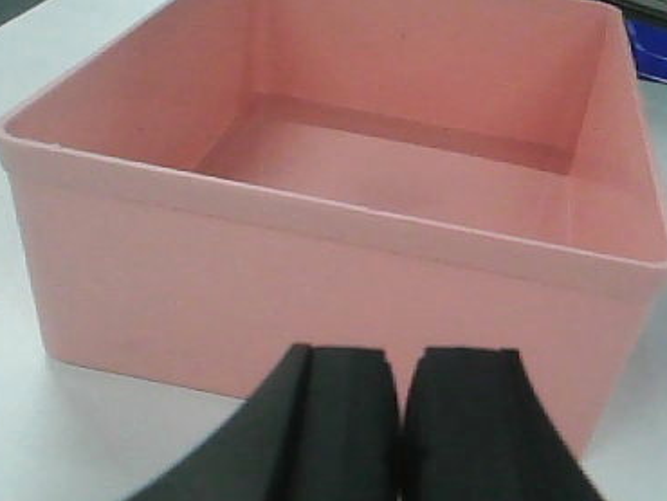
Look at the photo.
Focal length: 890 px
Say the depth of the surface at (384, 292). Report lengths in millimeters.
around 313 mm
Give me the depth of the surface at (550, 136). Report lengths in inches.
around 22.1 in
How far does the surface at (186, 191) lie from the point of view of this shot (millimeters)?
around 293 mm
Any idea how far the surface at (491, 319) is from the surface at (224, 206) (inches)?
around 3.9 in
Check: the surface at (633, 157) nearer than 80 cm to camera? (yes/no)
yes
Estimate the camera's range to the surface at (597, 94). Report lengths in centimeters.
around 50.2 cm
